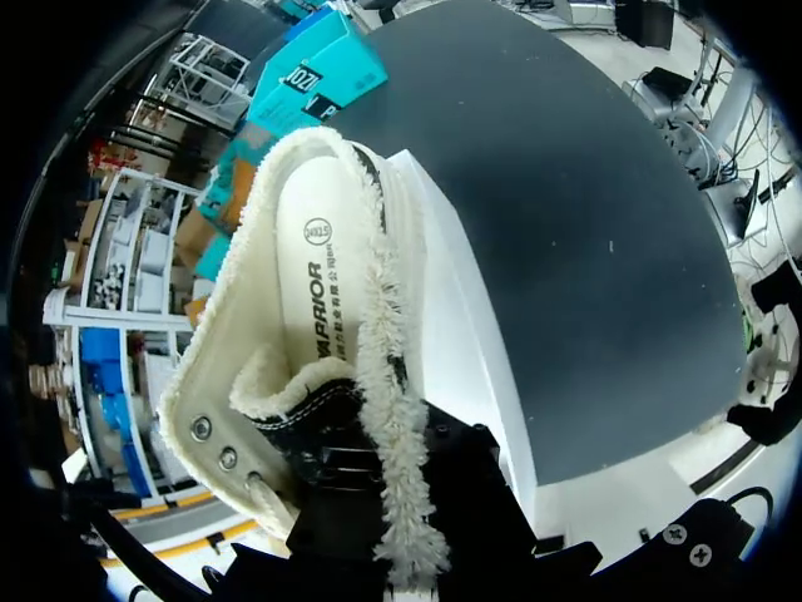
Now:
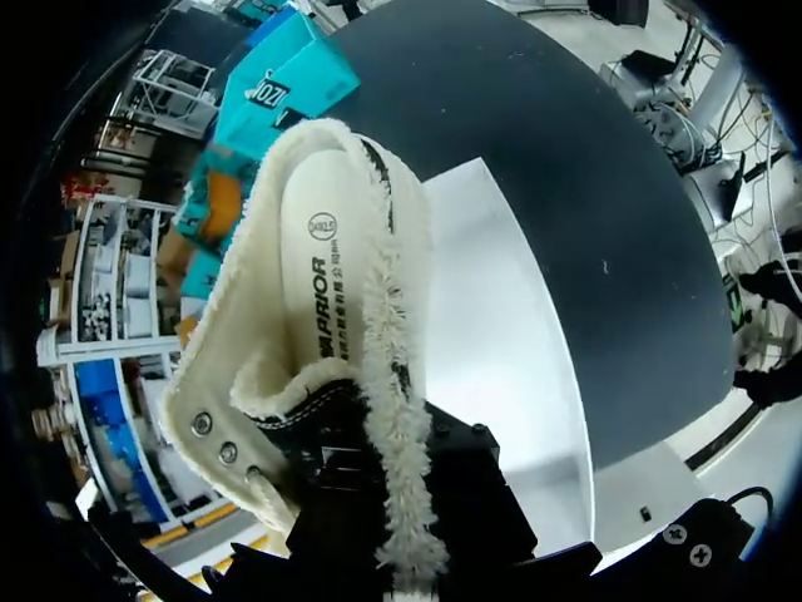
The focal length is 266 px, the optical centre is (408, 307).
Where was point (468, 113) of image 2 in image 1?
[486, 112]
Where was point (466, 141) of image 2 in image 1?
[484, 138]
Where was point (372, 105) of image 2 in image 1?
[398, 101]
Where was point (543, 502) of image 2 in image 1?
[529, 519]
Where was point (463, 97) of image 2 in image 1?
[483, 97]
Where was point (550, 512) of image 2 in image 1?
[536, 531]
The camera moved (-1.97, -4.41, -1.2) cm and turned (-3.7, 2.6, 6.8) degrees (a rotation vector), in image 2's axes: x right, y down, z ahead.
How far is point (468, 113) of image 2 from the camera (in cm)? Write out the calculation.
In image 1: (486, 112)
Lens distortion: too large to triangulate
Depth ≈ 31.1 cm
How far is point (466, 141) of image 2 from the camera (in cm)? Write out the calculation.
In image 1: (484, 138)
Lens distortion: too large to triangulate
Depth ≈ 31.5 cm
